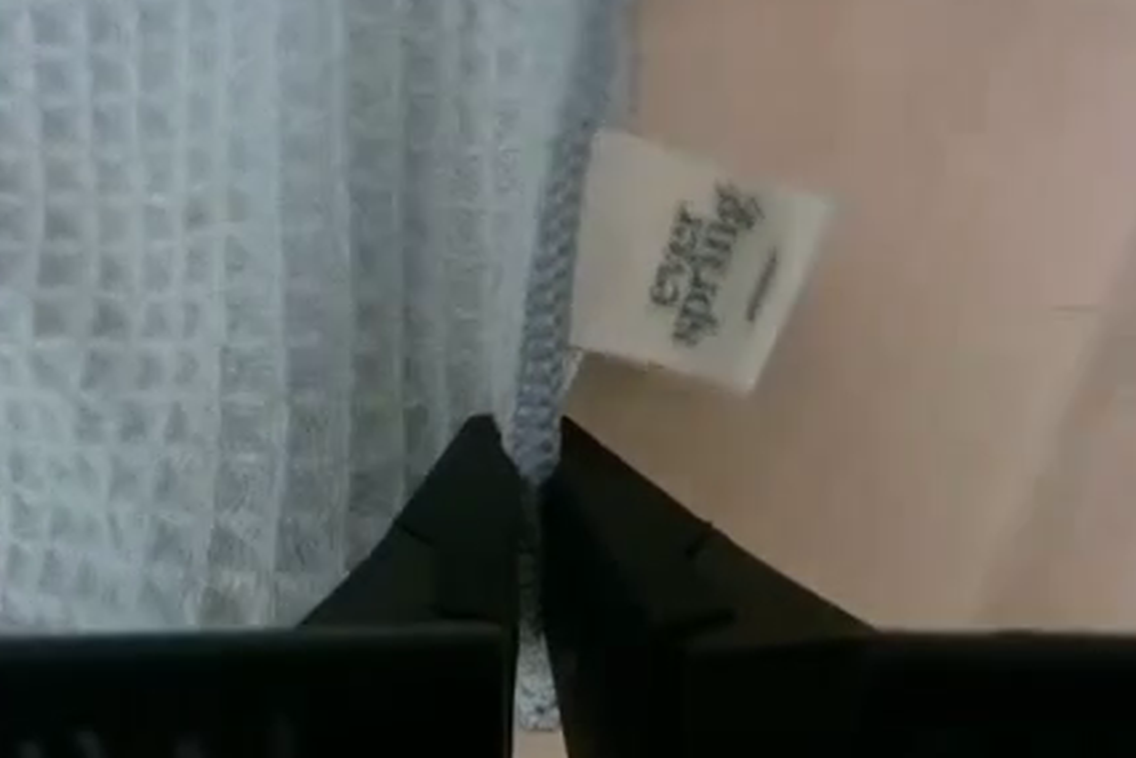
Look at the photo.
Width of the white label please. Answer in cm. No need to be exact. Answer in JSON.
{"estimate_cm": 3}
What's the camera depth reading for the white label? Answer in cm. No need to be exact. Answer in JSON.
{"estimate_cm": 11}
